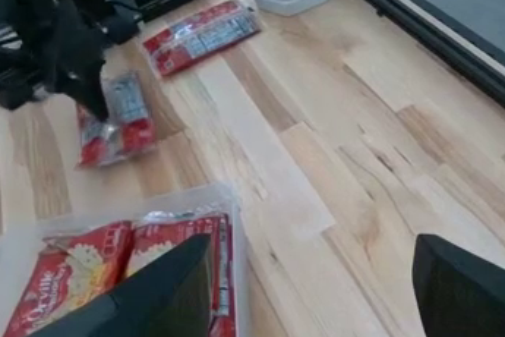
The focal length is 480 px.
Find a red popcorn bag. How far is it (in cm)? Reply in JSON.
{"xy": [212, 30], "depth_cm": 73.6}
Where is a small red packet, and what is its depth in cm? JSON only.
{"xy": [82, 260], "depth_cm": 44.7}
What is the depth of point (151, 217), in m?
0.454
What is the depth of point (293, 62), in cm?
66.0
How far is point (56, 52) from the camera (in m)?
0.530
